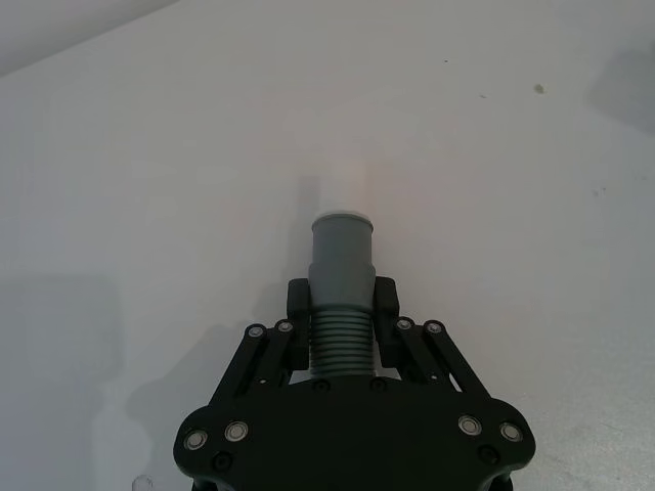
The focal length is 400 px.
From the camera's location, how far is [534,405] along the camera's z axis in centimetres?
16.5

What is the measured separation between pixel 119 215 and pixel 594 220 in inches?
9.35

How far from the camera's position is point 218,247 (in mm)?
197

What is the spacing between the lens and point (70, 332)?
18.0cm

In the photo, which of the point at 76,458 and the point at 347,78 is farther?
the point at 347,78

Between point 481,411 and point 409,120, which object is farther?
point 409,120

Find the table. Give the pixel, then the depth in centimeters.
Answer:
(124, 153), 21.8 centimeters

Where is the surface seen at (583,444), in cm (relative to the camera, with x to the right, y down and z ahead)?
(10.3, 7.9, 16.0)

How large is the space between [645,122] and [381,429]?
229mm

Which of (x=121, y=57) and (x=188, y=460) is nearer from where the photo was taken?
(x=188, y=460)

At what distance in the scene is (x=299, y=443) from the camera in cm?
10.1

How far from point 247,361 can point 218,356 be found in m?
0.047

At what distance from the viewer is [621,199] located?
0.201 metres

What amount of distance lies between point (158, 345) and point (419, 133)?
169mm

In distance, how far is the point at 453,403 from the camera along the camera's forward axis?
0.109m

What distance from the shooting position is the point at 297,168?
21.2 cm

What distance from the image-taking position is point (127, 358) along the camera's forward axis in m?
0.177

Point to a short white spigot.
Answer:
(343,188)

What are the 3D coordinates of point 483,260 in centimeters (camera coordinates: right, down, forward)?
(7.4, 0.6, 18.9)
